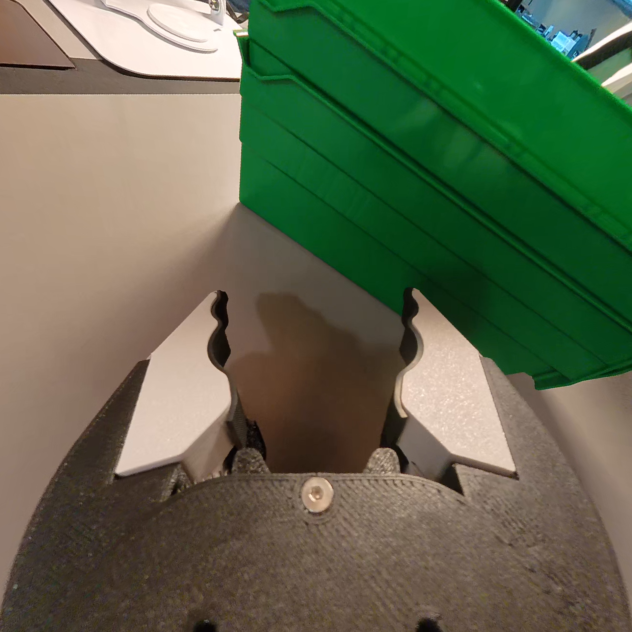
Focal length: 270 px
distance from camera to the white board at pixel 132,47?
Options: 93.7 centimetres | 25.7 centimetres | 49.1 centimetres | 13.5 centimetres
25.7 centimetres
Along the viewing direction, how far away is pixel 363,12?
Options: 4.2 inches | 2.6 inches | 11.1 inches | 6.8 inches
4.2 inches
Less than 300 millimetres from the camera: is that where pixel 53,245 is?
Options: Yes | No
Yes
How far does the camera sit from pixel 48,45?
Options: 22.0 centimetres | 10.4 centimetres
22.0 centimetres
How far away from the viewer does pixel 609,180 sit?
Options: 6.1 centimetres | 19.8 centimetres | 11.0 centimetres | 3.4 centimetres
11.0 centimetres
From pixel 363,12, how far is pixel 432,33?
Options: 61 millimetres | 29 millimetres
29 millimetres
